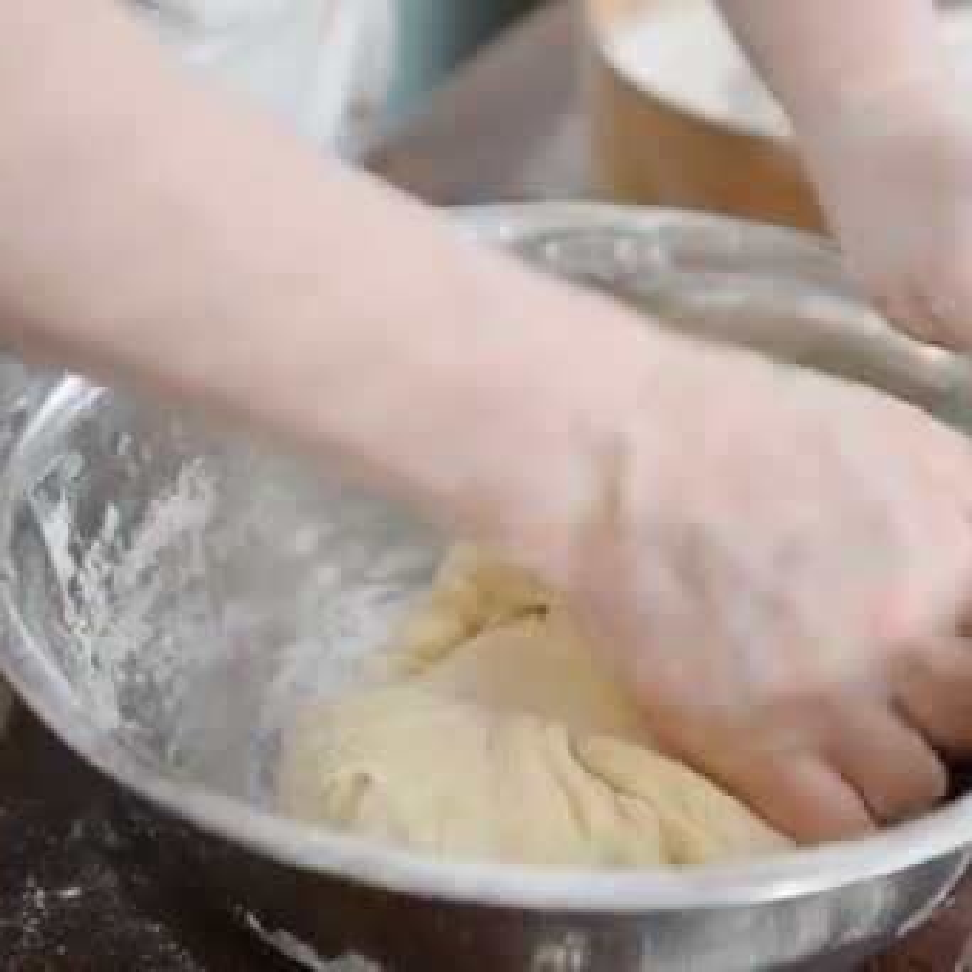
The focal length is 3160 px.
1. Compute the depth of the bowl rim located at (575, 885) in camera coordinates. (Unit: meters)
About 0.657 m.
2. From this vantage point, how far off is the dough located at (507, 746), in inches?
About 30.9 in.
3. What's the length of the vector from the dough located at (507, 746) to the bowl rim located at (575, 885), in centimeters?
About 13.1 cm.
